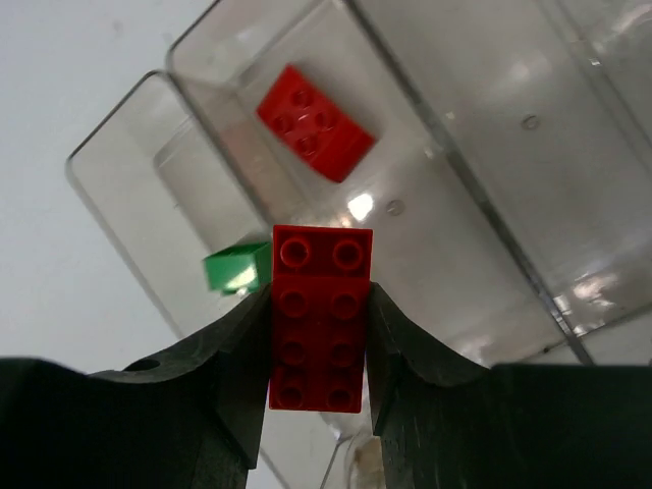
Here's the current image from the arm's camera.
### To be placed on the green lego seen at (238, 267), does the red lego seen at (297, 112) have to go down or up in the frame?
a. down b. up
a. down

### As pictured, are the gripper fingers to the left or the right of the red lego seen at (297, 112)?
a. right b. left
a. right

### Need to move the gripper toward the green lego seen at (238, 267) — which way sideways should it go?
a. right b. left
b. left

